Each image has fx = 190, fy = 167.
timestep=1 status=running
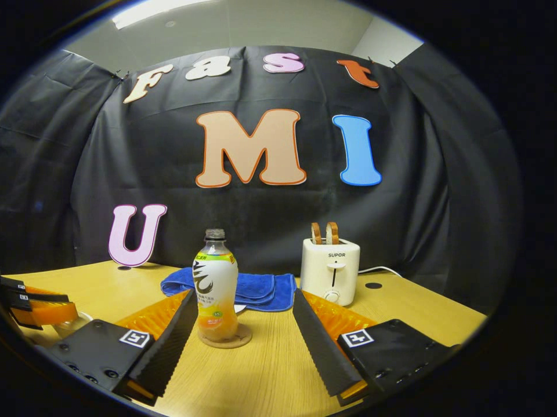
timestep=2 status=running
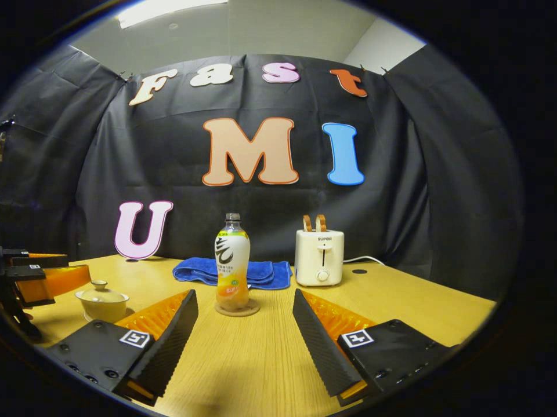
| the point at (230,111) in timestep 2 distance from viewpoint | 67.7 centimeters |
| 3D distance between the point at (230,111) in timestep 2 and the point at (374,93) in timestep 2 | 81.8 centimeters |
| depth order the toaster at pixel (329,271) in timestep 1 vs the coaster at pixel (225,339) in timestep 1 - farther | the toaster |
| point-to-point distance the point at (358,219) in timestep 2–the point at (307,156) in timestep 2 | 33.6 centimeters |
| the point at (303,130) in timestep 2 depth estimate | 68.7 centimeters |
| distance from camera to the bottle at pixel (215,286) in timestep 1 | 20.0 centimeters |
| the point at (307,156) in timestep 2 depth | 68.3 centimeters |
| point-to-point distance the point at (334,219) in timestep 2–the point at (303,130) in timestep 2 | 40.8 centimeters |
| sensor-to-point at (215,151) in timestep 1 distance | 55.9 centimeters |
